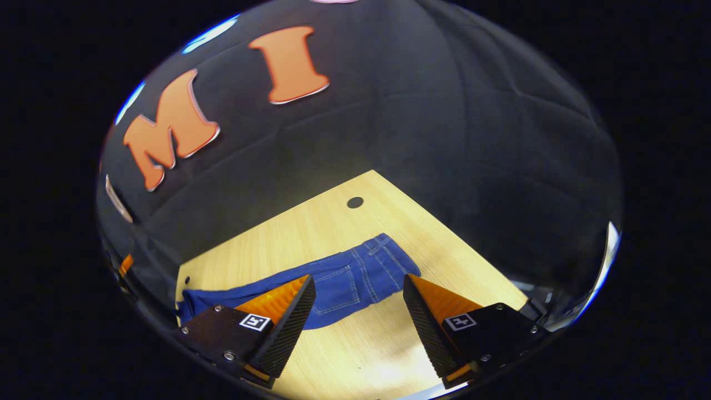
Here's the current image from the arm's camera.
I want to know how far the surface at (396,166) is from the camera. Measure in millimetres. Approximately 583 mm.
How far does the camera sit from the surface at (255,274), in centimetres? 36.1 cm.
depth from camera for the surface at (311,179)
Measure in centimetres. Approximately 49.9 cm.
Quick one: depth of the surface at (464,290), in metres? It's roughly 0.222 m from the lens.
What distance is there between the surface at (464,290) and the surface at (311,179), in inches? It comes to 18.8 in.
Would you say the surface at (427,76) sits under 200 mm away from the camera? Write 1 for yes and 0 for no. 0
